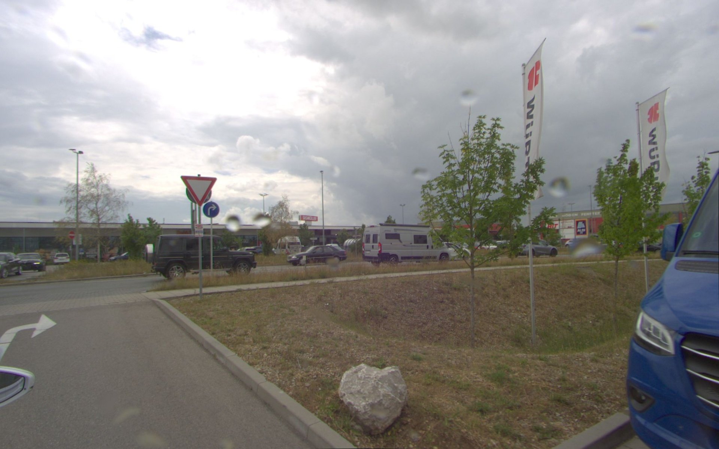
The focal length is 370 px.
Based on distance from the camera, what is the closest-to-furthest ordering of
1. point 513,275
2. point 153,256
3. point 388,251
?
1. point 513,275
2. point 153,256
3. point 388,251

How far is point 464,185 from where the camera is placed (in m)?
7.89

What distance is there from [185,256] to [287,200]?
2110 centimetres

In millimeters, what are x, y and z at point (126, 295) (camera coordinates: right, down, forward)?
(-6548, 1740, 10300)

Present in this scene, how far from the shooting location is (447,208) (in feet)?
27.5

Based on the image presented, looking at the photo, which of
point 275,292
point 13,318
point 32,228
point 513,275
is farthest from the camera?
point 32,228

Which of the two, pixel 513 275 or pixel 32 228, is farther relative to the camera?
pixel 32 228

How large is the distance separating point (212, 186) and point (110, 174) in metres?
27.3

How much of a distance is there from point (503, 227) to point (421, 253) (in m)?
15.0

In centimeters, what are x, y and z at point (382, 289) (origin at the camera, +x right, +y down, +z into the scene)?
(68, 169, 1121)

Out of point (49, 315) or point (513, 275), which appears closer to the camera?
point (49, 315)

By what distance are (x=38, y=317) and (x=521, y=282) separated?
14.2 meters

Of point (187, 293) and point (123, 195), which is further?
point (123, 195)

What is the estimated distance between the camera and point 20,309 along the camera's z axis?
8033 millimetres

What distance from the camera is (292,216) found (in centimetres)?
3719

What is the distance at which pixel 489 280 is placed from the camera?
44.6 feet

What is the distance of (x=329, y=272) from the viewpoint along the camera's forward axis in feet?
48.6

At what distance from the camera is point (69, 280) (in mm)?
16345

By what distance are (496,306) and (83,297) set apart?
12583mm

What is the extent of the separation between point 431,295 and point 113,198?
29.5 meters

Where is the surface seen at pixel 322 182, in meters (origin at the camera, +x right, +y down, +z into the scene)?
(-4.69, -5.96, 46.01)

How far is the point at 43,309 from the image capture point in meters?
7.80

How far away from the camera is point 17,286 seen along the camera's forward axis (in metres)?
14.3
